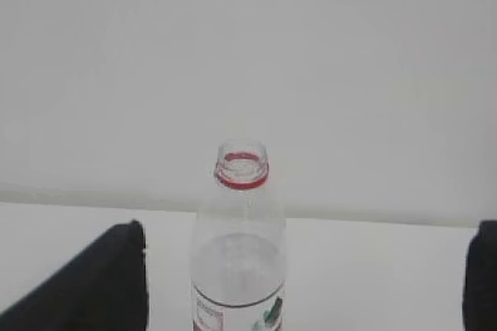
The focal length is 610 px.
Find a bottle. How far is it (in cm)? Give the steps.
Pixel: (240, 276)
Opposite edges: (191, 274), (285, 274)
Apparent span = 285 - 191 = 94 px
True span ~ 6.0 cm
Distance = focal length * true span / apparent span = 610 * 6.0 / 94 = 38.9 cm
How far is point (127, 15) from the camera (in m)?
0.539
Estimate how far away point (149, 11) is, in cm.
53.6
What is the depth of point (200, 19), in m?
0.539
